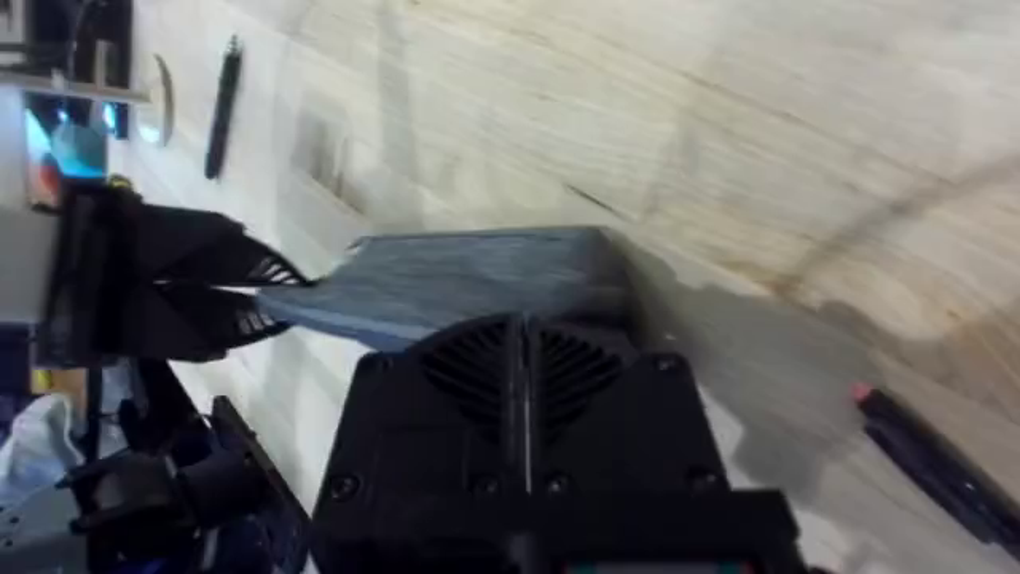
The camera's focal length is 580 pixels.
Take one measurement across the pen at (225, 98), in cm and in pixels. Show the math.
True size ≈ 14.0 cm
Opposite edges: (211, 178), (236, 37)
Size in the image = √((236 − 211)² + (178 − 37)²) = 143 px
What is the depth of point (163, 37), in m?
0.636
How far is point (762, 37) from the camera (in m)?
0.218
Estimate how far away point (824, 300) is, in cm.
21.5
